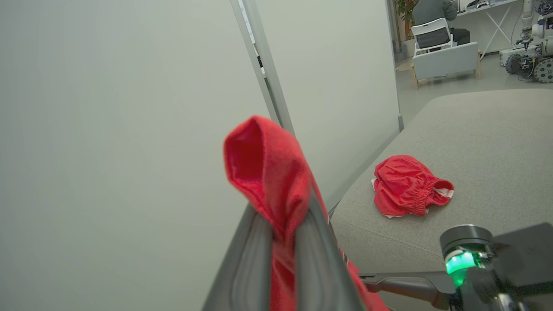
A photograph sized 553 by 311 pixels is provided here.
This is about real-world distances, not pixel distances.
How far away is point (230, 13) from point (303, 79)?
0.340 m

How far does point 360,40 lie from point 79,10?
3.473 feet

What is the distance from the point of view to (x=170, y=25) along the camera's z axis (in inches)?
19.32

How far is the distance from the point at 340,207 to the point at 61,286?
72.6 cm

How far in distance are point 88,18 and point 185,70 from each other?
20.9 centimetres

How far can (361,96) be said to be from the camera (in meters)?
1.064

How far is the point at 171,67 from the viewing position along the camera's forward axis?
0.513 metres

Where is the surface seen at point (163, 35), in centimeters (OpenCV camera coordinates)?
(-27.3, -30.6, 48.7)

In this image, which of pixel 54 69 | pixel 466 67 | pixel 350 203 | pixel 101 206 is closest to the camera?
pixel 54 69

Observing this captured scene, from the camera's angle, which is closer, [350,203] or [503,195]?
[503,195]

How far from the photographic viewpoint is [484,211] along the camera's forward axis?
41.6 cm

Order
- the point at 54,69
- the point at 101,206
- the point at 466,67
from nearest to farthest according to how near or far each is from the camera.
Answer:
1. the point at 54,69
2. the point at 101,206
3. the point at 466,67

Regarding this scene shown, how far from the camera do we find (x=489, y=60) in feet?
7.545

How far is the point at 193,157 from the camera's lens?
59.1cm

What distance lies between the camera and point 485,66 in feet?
7.244

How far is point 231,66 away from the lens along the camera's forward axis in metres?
0.621

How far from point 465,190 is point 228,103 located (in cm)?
66.3

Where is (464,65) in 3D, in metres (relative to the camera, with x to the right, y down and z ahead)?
(1.924, -0.998, 2.046)

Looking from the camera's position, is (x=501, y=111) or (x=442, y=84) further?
(x=442, y=84)

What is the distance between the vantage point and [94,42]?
407mm

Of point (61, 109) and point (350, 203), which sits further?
point (350, 203)

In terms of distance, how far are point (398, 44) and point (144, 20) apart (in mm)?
4529

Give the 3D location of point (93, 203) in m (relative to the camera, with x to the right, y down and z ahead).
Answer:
(-0.421, 0.093, 0.461)
